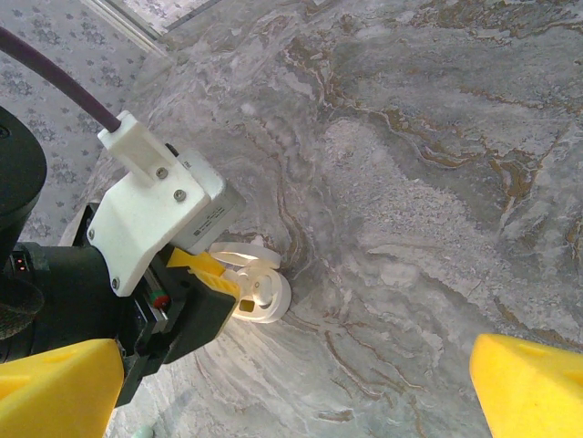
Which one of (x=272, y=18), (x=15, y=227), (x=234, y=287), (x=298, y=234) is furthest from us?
(x=272, y=18)

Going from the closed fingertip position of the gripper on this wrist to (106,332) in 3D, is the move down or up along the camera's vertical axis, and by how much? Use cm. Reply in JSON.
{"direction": "down", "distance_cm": 2.1}

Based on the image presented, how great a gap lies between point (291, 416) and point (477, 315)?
0.13 metres

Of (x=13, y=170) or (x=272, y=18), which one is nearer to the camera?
(x=13, y=170)

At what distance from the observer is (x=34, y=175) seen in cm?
10.6

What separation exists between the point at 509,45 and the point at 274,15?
31.7cm

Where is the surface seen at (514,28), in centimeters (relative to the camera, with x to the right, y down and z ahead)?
(14.7, -12.6, 23.4)

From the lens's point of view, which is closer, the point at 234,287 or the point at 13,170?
the point at 13,170

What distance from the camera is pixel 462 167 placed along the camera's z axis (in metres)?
0.22

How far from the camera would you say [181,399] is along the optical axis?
0.978ft

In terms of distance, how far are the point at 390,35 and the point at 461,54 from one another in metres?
0.08

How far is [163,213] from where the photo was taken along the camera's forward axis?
168 mm

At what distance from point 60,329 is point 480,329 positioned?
0.665ft

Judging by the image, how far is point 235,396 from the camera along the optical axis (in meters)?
0.26

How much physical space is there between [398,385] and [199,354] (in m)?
0.18

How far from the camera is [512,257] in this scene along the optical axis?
7.27 inches

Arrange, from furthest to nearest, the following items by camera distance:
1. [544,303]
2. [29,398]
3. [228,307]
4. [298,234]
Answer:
1. [298,234]
2. [228,307]
3. [544,303]
4. [29,398]

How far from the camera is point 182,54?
2.029ft

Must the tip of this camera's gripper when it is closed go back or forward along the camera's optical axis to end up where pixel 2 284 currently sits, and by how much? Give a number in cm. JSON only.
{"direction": "forward", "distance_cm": 3.9}

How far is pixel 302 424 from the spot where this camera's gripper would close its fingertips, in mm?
160

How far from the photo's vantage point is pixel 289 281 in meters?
0.27

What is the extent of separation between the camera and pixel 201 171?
0.17 meters

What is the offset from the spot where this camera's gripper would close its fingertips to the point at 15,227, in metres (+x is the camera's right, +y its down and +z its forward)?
(-0.080, -0.033, 0.007)

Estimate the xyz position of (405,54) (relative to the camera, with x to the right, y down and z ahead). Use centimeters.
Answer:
(9.2, -13.4, 28.7)

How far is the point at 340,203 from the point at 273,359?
0.408 ft

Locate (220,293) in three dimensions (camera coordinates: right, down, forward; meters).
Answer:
(-0.044, 0.046, 0.220)

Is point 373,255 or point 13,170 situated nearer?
point 13,170
